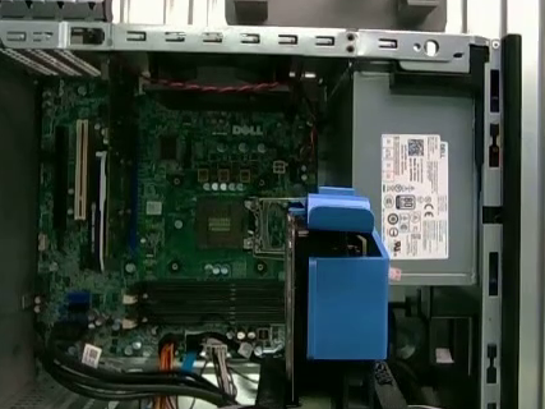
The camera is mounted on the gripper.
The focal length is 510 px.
[INFO] measured depth of the disk at (346, 292) (mm): 123
[INFO] the grey power-supply box at (414, 189) range from camera (mm): 311
[INFO] the surface at (430, 228) camera range (mm): 311
[INFO] lens-to-surface at (463, 146) distance (mm): 309
[INFO] d(the grey power-supply box at (414, 189), the surface at (384, 390)) (mm): 200
[INFO] camera-to-surface at (386, 193) distance (mm): 311
[INFO] the surface at (273, 101) distance from lens (mm): 361
